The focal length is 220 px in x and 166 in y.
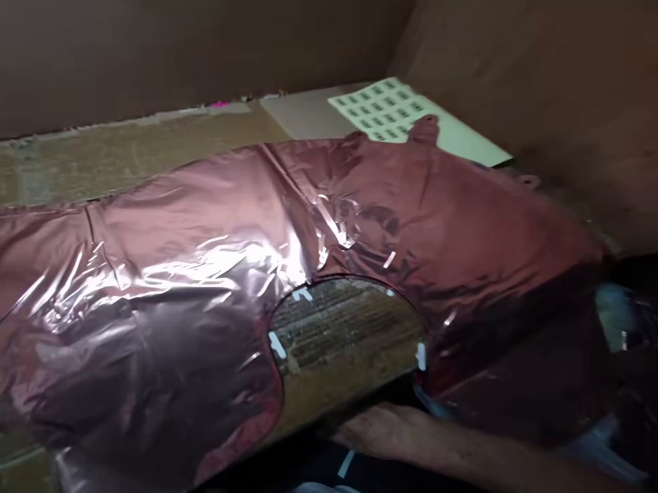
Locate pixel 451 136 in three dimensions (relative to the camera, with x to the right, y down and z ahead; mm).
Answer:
(197, -240, 391)

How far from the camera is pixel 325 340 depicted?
22.1cm

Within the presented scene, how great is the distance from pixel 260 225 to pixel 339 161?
0.617 feet

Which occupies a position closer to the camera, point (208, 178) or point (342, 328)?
point (342, 328)

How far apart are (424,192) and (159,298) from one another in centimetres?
38.0

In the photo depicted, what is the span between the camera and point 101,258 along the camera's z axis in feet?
0.688

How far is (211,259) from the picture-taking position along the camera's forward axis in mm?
232

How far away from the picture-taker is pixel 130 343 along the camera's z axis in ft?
0.594

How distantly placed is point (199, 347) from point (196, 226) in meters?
0.173

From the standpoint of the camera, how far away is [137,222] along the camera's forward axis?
0.233 meters

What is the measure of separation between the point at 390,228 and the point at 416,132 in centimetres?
25.4

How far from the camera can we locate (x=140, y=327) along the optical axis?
0.189 m

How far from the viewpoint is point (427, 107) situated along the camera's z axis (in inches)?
16.13

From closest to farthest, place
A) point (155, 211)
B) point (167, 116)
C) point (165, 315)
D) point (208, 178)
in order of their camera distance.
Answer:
1. point (165, 315)
2. point (155, 211)
3. point (208, 178)
4. point (167, 116)

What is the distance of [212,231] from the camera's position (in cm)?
24.5

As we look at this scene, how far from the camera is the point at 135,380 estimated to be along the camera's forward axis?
168 mm

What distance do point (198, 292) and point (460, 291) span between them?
292mm

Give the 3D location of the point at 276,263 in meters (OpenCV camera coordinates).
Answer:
(-0.062, 0.025, 0.242)

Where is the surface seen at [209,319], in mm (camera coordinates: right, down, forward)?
(-122, 99, 205)

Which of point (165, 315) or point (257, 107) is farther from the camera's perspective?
point (257, 107)

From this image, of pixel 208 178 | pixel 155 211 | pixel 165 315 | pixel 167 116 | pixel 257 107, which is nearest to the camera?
pixel 165 315

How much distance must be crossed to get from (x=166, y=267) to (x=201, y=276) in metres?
0.043
